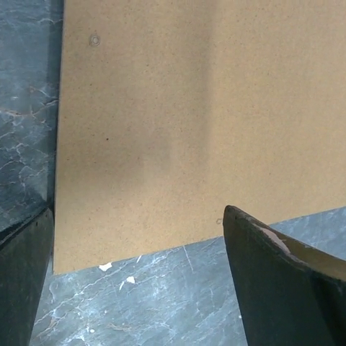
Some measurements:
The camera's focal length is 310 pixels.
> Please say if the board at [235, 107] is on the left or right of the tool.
right
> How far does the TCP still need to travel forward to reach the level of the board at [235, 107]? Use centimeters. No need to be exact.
7
